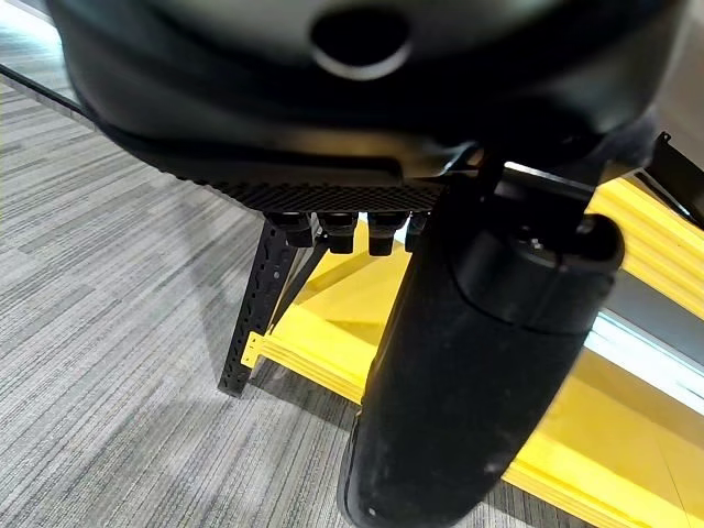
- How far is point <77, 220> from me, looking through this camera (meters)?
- 0.692 meters.
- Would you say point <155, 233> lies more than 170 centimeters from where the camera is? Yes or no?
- No.
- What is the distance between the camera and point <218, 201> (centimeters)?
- 90.6 centimeters.
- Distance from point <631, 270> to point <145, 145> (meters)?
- 0.344 meters.
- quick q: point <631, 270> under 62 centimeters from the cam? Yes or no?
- Yes.
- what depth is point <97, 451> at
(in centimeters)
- 44.7 centimeters.
